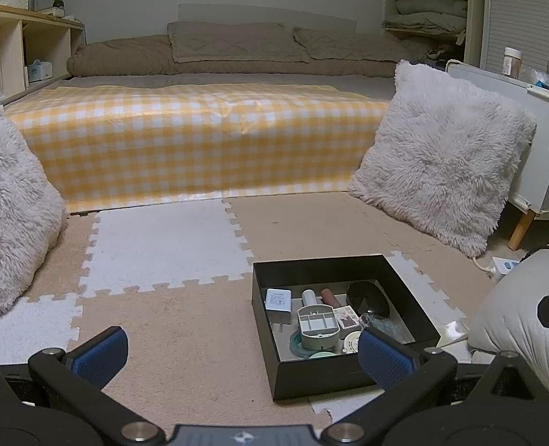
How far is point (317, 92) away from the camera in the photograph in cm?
91.7

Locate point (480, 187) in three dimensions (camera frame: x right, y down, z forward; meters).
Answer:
(0.426, -0.080, 0.629)

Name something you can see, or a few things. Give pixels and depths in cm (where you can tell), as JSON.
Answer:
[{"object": "grey compartment case", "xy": [317, 323], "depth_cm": 43.3}, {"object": "black open box", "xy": [265, 314]}, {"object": "yellow checked cover", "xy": [197, 141], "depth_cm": 69.4}, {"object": "brown tube", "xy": [328, 296], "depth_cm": 49.0}, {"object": "black oval case", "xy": [368, 295], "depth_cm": 47.8}]

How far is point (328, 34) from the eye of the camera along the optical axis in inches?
77.50

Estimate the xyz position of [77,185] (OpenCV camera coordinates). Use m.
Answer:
(-0.423, -0.088, 0.673)

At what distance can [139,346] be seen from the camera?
40.3 cm

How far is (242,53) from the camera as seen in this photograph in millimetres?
1686

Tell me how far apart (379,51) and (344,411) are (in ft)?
7.122

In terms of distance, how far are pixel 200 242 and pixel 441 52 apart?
211.4 centimetres

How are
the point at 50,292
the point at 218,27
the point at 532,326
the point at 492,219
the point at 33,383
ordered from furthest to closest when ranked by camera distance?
the point at 218,27
the point at 492,219
the point at 50,292
the point at 532,326
the point at 33,383

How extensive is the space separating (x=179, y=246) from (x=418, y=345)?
433 mm

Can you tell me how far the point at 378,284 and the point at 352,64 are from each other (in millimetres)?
1726

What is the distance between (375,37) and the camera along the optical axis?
2.063 meters

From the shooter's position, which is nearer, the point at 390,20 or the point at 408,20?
the point at 408,20

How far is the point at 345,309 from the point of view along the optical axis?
1.518 feet

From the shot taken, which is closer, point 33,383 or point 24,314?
point 33,383

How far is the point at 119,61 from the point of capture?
1476 millimetres

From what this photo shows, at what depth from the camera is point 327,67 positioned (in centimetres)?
183.1
